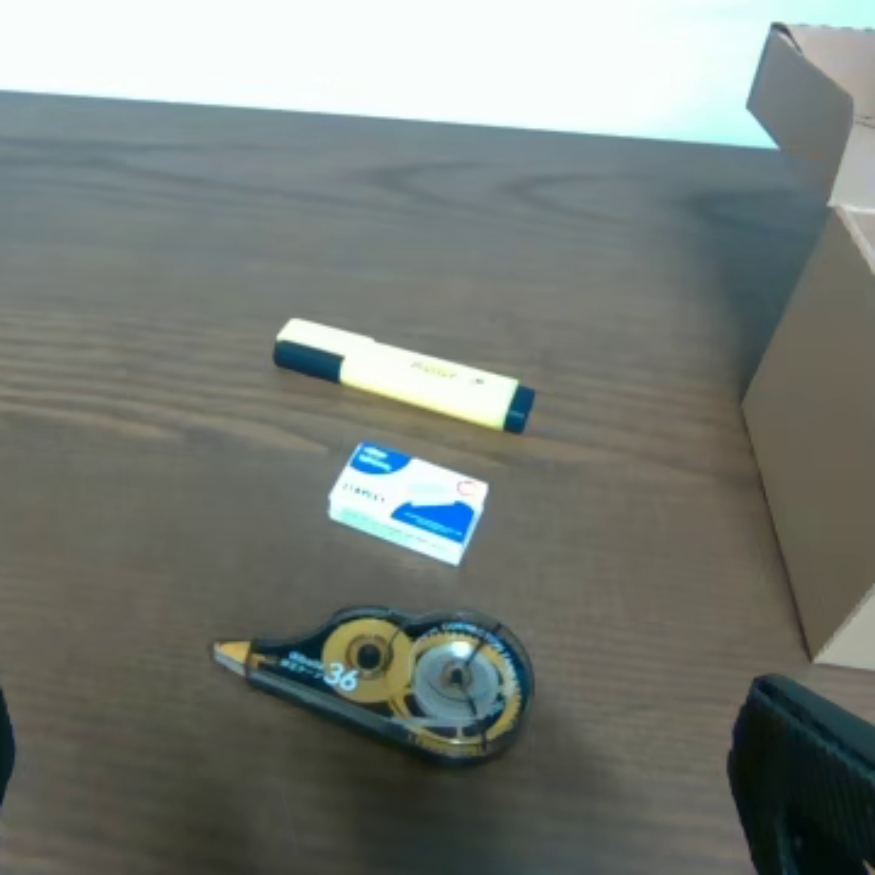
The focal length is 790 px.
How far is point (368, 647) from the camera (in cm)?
24.8
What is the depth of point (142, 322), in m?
0.385
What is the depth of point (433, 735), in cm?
23.1
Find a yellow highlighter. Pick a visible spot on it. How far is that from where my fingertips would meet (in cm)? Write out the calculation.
Where the fingertips would meet: pixel (358, 718), depth ≈ 9.5 cm
Yellow highlighter: pixel (319, 351), depth ≈ 35.0 cm
Forward = object depth − fingertip depth = 35.0 − 9.5 = 25.5 cm
Right of the fingertips ≈ -2.0 cm
Down from the fingertips ≈ -7.3 cm
Straight-line distance = √(forward² + right² + down²) = √(25.5² + (-2.0)² + (-7.3)²) = 26.6 cm
